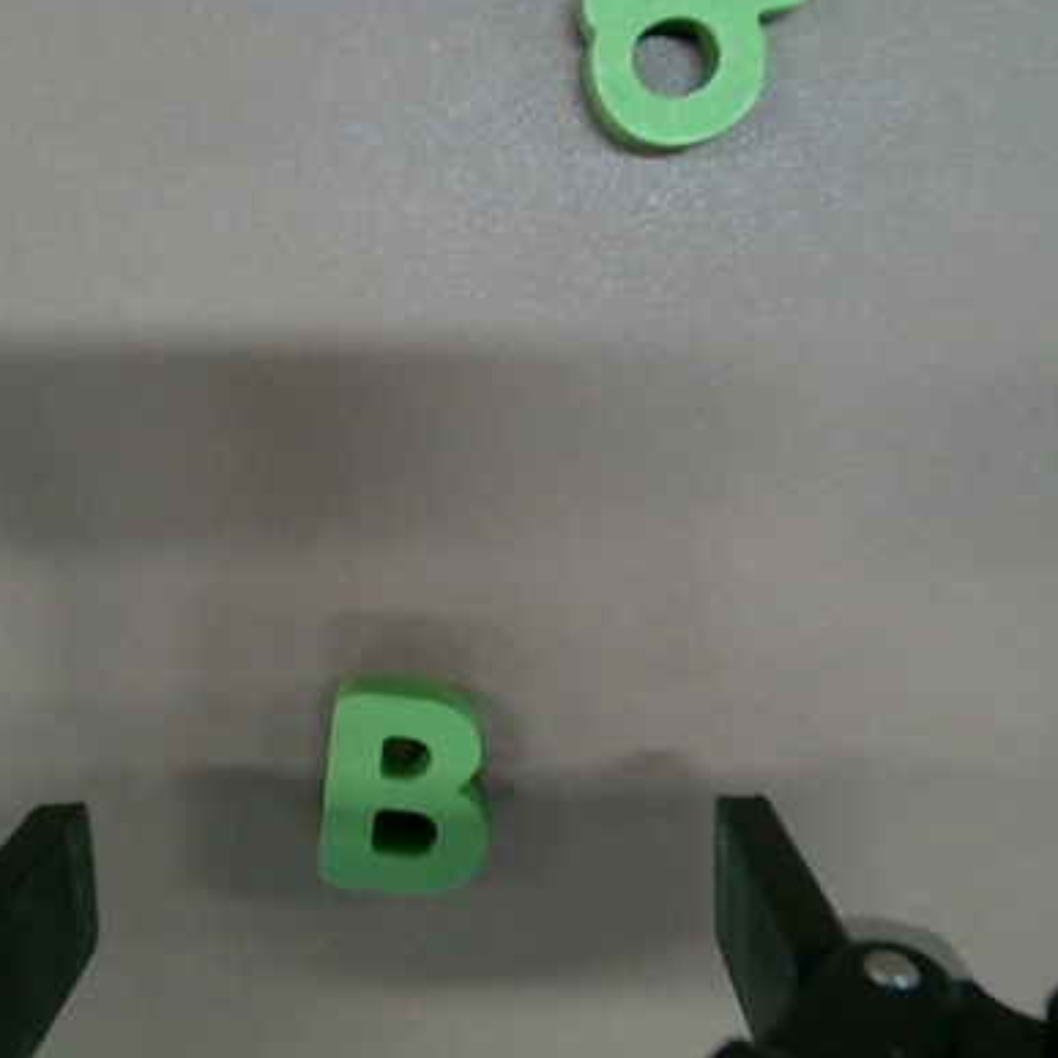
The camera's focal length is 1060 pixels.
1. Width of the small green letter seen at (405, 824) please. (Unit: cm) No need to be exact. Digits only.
2
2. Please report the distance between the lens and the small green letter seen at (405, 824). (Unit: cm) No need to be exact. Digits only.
16
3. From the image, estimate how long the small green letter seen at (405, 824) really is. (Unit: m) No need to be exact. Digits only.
0.03
